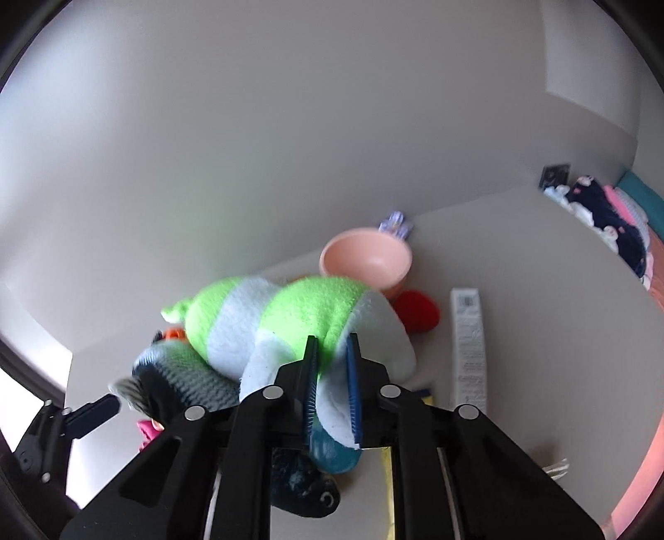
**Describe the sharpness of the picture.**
Somewhat soft and slightly blurry.

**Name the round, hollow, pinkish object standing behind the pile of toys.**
It is a pink bowl.

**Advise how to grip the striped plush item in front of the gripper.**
Close the jaws gently around its soft body and lift it slowly, since it can squash and shift.

**Guess how far the salmon-pink plastic bowl at x=367, y=259 is from the lens. Give it in mm. Answer in JSON.**
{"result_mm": 269}

